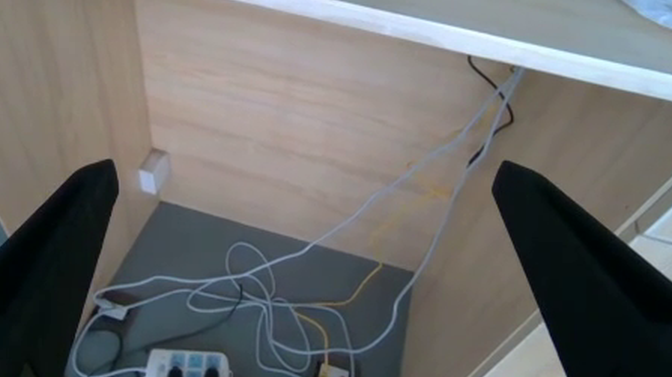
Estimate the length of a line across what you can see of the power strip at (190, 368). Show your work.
Real size: about 17.7 cm
Edge pixels: (143, 373), (229, 365)
Apparent size = sqrt((229 - 143)^2 + (373 - 365)^2) = 86 px
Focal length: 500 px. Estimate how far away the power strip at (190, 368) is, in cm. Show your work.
Depth = focal length * real size / apparent size = 500 * 17.7 / 86 = 102.9 cm
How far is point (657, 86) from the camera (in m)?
0.333
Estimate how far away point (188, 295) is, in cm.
117.1
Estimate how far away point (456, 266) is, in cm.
91.0
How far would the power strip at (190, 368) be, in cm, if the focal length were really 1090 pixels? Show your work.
Depth = focal length * real size / apparent size = 1090 * 17.7 / 86 = 224.3 cm
